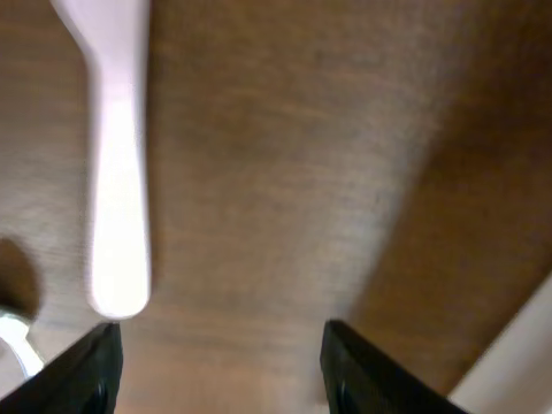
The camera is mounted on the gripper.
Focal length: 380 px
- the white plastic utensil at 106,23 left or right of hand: Left
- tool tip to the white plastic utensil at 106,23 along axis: 38 millimetres
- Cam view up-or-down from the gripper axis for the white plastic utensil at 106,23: Up
